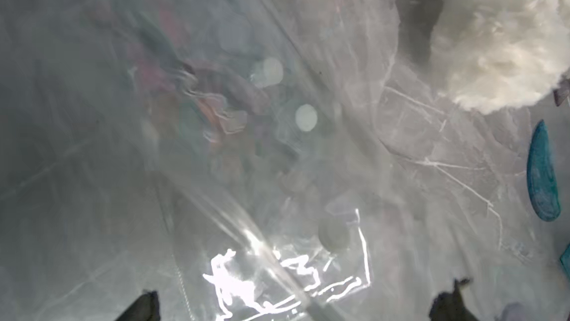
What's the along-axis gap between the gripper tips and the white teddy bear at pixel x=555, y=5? 12.1 cm
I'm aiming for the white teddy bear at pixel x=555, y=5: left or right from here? right
